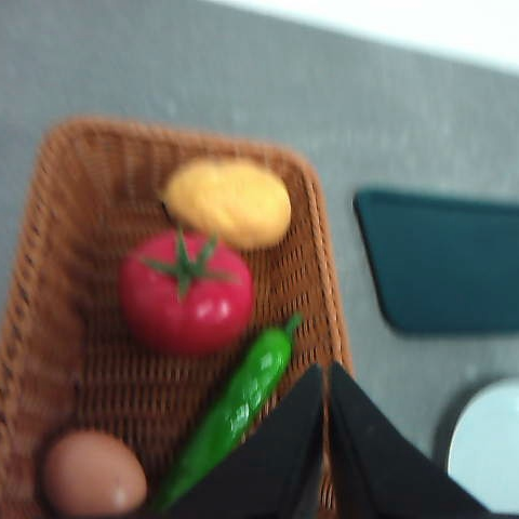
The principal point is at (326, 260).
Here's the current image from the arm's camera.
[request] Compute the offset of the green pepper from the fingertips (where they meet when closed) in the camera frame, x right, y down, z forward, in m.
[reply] -0.057, 0.061, 0.179
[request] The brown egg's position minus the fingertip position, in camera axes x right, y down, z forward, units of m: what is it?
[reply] -0.118, 0.079, 0.126
